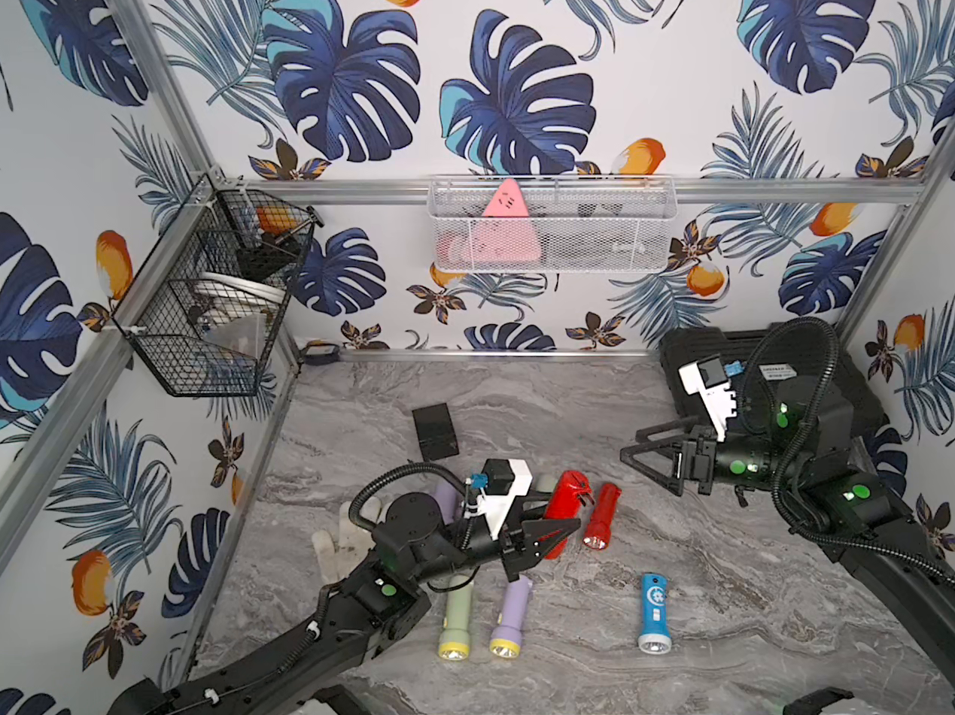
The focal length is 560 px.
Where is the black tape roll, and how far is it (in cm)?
(318, 351), 124.0 cm
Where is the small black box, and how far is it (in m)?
(434, 425), 1.074 m
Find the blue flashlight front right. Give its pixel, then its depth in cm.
(655, 638), 82.0 cm
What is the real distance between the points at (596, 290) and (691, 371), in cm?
57.6
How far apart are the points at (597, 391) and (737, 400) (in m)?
0.572
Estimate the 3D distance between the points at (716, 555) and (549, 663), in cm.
33.3
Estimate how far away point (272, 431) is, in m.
1.167
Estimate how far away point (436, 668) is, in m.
0.835
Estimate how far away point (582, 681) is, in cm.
82.5
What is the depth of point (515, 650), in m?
0.825
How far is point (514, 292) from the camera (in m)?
1.161
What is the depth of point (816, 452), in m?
0.544
